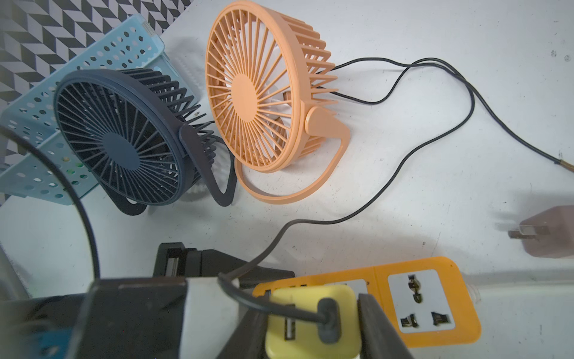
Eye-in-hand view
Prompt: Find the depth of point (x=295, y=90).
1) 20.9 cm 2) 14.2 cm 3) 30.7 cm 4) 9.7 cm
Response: 2)

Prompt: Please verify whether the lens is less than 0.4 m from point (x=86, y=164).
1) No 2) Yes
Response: 2)

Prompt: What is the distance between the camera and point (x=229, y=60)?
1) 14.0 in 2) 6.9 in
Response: 2)

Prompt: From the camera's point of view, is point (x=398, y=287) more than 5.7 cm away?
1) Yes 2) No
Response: 1)

